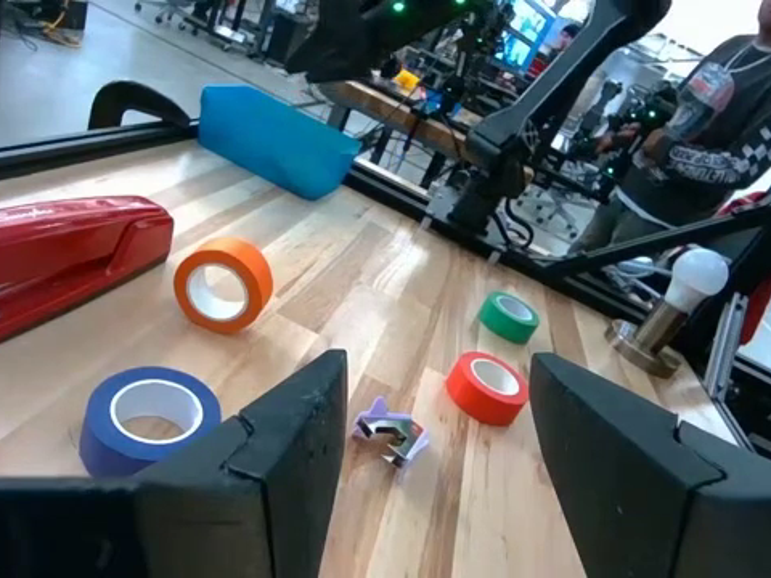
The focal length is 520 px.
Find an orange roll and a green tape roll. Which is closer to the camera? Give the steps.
Orange roll: at (224, 315), depth ≈ 36.2 cm
Green tape roll: at (509, 318), depth ≈ 54.2 cm
Depths: 36.2 < 54.2
Answer: orange roll
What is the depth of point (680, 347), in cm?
74.5
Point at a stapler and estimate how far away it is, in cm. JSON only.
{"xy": [13, 264], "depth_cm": 26.9}
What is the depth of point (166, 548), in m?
0.036
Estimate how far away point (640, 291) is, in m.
0.841
